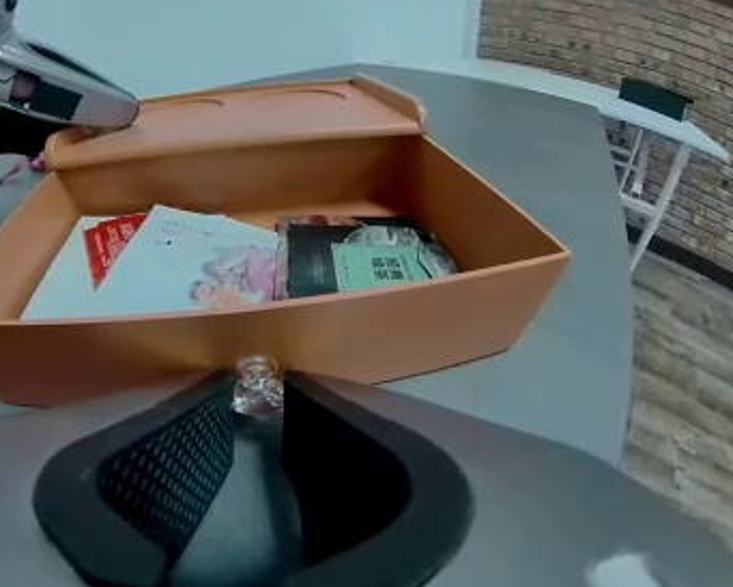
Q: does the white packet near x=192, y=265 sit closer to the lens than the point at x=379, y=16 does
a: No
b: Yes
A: b
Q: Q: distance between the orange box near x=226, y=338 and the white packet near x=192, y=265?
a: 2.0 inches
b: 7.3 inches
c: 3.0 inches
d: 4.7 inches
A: a
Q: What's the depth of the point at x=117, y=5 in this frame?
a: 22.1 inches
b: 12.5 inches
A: b
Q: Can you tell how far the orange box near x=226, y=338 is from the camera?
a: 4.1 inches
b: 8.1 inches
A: a
